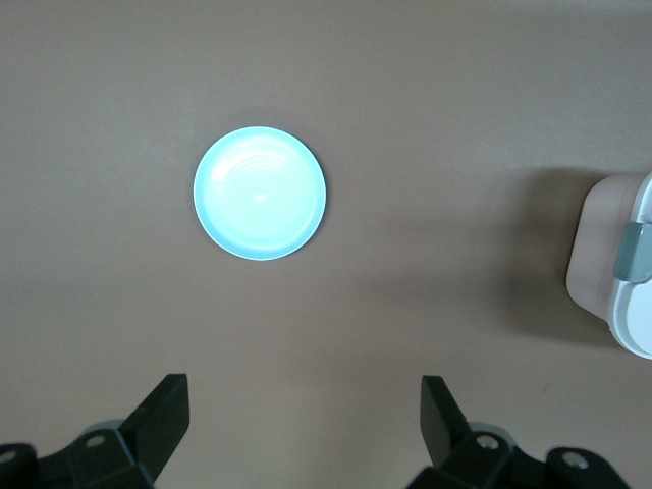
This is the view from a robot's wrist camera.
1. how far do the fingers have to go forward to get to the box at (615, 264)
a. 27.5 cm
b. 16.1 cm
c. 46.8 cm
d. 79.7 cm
a
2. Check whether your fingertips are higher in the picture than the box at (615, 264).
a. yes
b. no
b
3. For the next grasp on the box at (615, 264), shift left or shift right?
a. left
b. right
b
